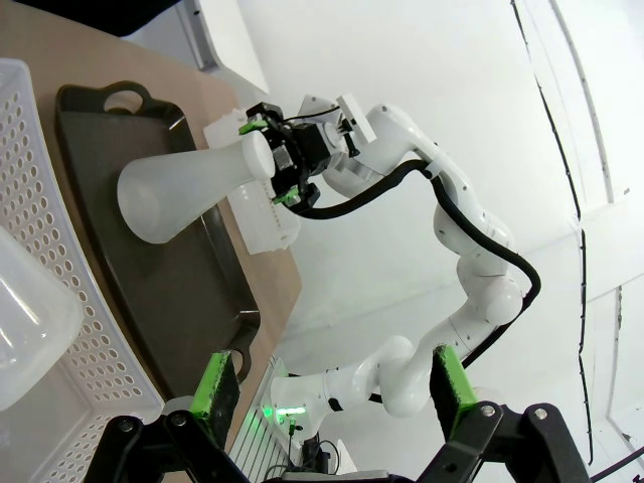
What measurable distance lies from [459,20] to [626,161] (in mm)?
991

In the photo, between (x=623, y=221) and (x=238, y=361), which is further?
(x=623, y=221)

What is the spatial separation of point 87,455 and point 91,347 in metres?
0.084

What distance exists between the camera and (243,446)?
2.388 ft

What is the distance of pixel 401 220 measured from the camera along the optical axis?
1478 millimetres

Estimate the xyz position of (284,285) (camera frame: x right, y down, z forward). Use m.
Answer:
(-0.087, 0.089, 0.839)

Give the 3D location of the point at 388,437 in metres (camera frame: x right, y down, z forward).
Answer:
(0.353, 1.001, 1.718)

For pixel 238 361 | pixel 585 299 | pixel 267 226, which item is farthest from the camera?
pixel 585 299

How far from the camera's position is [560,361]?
5.124ft

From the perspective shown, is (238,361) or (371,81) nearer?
(238,361)

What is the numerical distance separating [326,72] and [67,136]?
3.982 feet

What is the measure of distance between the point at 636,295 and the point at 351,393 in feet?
5.405

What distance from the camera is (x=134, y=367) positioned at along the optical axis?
0.232 metres

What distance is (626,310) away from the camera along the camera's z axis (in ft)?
4.669

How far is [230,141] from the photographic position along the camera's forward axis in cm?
64.1

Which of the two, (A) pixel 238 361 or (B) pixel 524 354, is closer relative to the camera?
(A) pixel 238 361

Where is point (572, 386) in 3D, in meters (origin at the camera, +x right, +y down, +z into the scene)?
(1.405, 0.787, 1.599)

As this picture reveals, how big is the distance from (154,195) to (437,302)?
1.425 m

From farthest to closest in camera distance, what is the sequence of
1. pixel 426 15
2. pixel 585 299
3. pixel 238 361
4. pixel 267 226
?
1. pixel 585 299
2. pixel 426 15
3. pixel 267 226
4. pixel 238 361

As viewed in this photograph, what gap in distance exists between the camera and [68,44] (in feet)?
1.019

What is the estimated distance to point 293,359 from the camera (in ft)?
5.791

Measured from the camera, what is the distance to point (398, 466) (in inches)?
70.52

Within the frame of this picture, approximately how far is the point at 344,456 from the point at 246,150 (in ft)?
4.533
